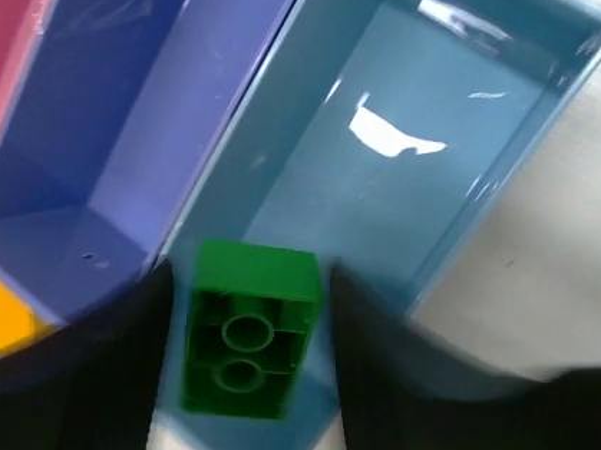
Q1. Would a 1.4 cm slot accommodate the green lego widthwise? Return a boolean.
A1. False

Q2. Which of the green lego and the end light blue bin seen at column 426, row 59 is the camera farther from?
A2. The end light blue bin, it's more distant.

